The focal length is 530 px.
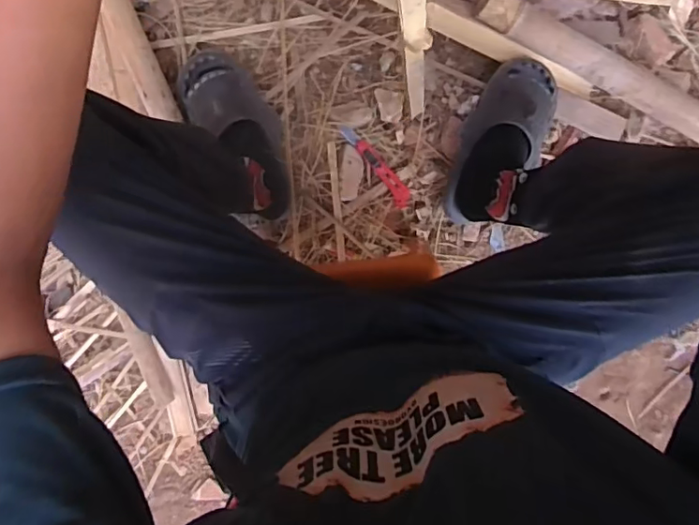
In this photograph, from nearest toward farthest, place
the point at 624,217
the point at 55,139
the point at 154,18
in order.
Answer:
1. the point at 55,139
2. the point at 624,217
3. the point at 154,18

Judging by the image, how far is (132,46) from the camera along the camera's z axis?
800mm

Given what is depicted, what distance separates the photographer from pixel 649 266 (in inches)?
19.46

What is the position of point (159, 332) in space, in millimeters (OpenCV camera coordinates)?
(-200, 73, 559)

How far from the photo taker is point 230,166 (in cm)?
75.9

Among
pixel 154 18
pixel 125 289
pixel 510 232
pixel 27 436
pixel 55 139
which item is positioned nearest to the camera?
pixel 27 436

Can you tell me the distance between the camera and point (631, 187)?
0.589 metres

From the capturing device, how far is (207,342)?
1.911 ft

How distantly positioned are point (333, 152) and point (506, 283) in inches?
17.72

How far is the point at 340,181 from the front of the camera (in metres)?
0.933

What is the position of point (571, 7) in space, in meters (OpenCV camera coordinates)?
(0.394, -0.454, 0.944)

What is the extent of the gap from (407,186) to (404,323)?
0.421 m

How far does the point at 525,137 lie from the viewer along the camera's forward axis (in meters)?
0.864

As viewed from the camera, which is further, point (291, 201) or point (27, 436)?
point (291, 201)

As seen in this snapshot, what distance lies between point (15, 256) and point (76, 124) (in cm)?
8.7

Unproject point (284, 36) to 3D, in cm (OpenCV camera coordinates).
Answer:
(-10.9, -38.0, 89.2)

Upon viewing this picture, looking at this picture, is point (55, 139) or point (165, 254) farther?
point (165, 254)

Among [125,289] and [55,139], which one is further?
[125,289]

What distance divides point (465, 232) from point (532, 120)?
23.2cm

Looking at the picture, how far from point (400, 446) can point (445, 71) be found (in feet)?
2.255

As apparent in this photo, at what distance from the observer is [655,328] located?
0.515 m

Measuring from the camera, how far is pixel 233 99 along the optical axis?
2.751 feet

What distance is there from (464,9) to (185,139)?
512mm
